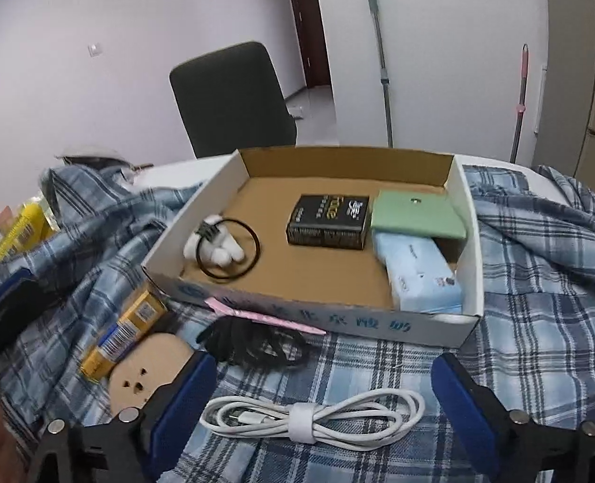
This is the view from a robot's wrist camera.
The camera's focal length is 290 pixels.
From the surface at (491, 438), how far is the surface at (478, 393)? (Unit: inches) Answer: 0.8
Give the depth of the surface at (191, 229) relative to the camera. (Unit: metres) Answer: 0.262
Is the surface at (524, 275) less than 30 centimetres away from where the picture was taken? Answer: Yes.
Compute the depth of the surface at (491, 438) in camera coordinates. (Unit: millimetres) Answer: 50
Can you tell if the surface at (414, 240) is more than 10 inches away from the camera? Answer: No.
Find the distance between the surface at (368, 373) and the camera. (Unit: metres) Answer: 0.158
